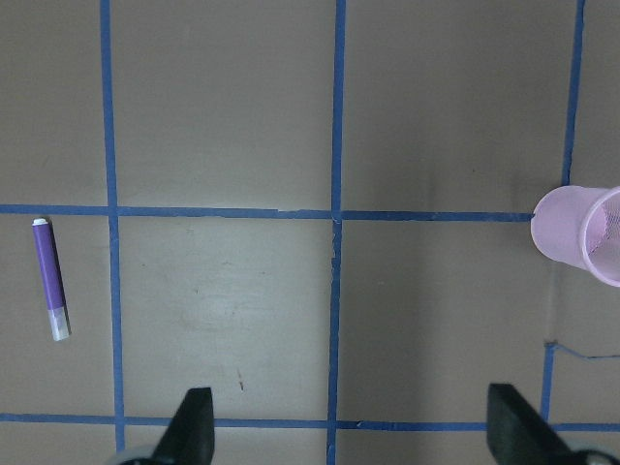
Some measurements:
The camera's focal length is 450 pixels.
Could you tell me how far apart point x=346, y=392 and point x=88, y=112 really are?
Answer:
Close to 41.2 centimetres.
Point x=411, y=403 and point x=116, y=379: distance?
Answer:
The distance is about 33.3 centimetres.
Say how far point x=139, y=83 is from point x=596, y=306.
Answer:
Estimated: 54.7 centimetres.
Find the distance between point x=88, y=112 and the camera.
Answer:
Looks like 47.1 centimetres.
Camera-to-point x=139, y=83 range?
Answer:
Approximately 46.7 centimetres.
